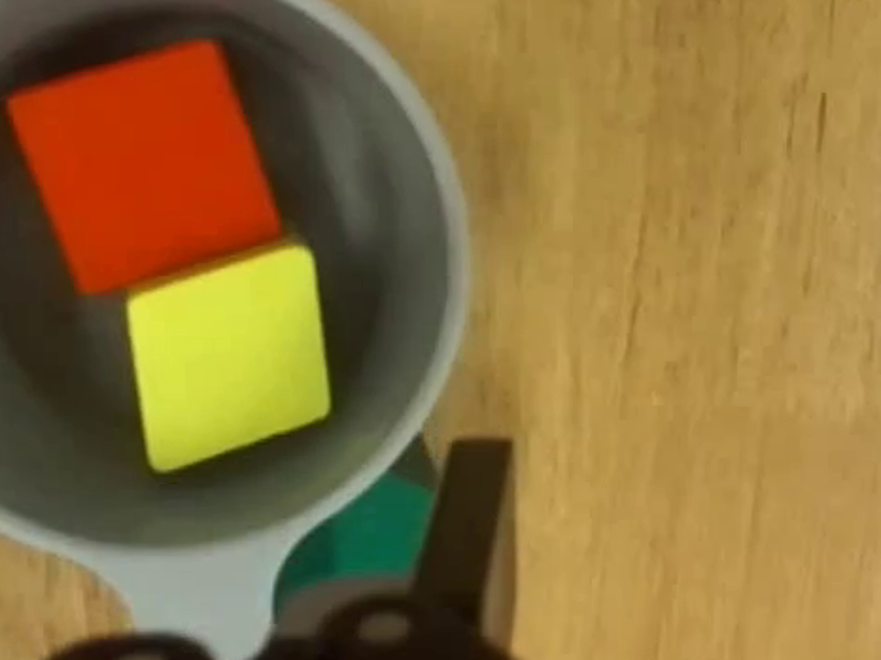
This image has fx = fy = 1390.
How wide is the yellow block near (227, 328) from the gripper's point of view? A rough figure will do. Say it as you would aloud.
Three centimetres
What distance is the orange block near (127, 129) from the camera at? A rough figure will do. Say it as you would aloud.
Twenty-one centimetres
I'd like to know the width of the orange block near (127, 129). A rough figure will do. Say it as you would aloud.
Three centimetres
